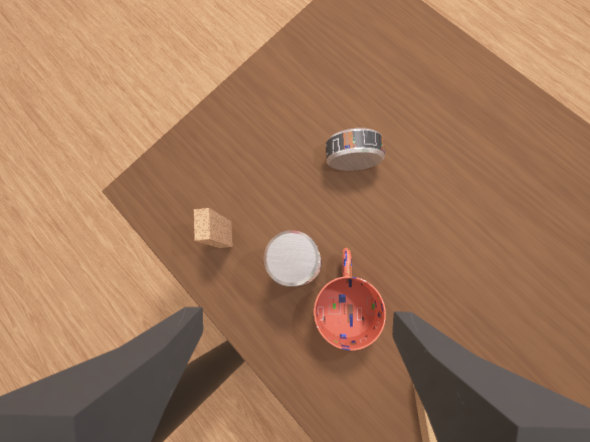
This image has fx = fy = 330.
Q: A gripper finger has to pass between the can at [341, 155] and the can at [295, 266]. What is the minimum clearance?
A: 11.8 centimetres
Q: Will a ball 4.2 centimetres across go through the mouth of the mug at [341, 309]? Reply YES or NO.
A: YES
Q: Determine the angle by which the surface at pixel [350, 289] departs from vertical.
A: 90 deg
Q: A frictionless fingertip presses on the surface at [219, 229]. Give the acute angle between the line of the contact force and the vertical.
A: 90 deg
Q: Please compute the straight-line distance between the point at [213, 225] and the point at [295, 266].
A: 13.1 centimetres
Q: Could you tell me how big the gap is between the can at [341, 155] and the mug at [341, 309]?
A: 12.6 centimetres
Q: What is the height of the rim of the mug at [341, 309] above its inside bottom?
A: 8.0 centimetres
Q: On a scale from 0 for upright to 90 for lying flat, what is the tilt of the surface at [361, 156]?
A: 1 deg
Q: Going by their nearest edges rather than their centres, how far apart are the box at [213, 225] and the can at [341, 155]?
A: 17.3 centimetres
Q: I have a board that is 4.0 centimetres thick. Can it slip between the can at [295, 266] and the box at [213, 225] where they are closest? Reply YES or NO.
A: YES
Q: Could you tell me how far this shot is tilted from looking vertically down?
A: 12 deg
